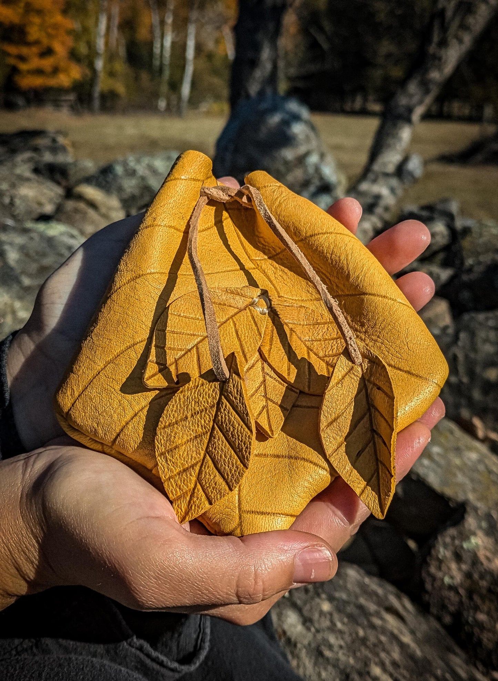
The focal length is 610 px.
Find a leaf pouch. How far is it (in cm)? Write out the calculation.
Position in the image: (249, 355)
Endpoints: (120, 265), (393, 459)
Span in pixels = √((393 - 120)² + (459 - 265)²) = 335 px
Real span ≈ 12.0 cm
Depth = focal length · real span / span in pixels = 610 · 12.0 / 335 = 21.9 cm
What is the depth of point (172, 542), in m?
0.183
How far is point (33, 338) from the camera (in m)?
0.252
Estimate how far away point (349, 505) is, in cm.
21.6
